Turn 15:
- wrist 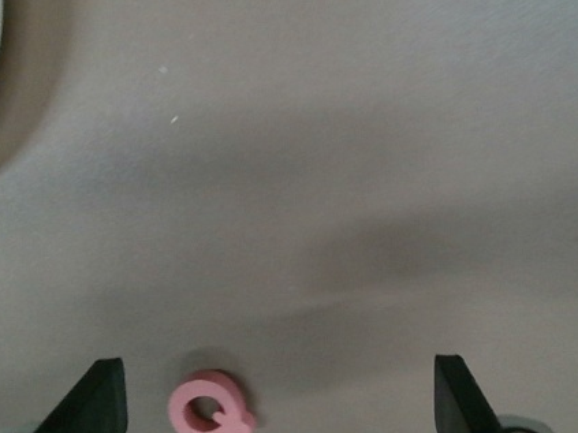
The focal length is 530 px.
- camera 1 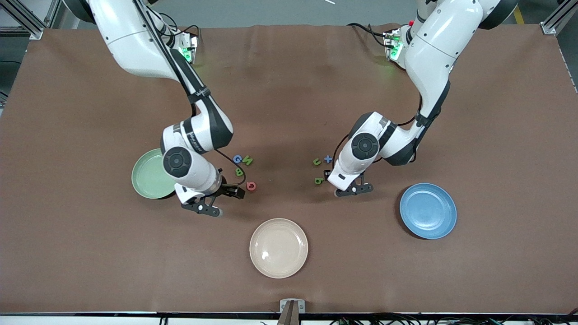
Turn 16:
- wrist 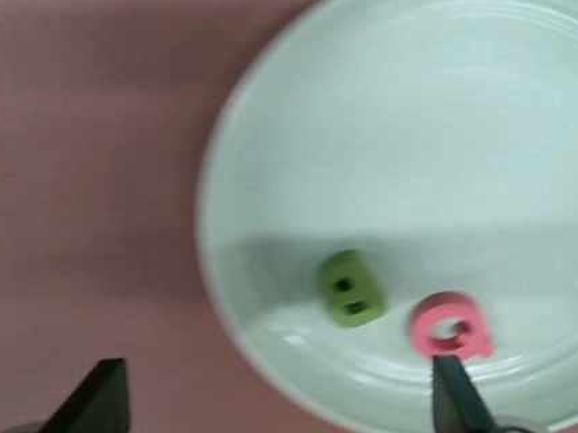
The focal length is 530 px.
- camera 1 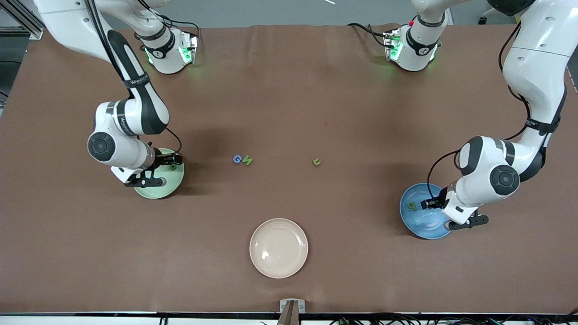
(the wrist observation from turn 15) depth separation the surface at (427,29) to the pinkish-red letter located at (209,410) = 0.06 metres.
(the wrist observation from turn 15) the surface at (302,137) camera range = 0.21 metres.
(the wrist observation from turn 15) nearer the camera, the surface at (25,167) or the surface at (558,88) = The surface at (558,88).
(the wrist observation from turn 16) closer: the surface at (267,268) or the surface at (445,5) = The surface at (445,5).
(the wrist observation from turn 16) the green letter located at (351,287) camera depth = 0.22 metres.
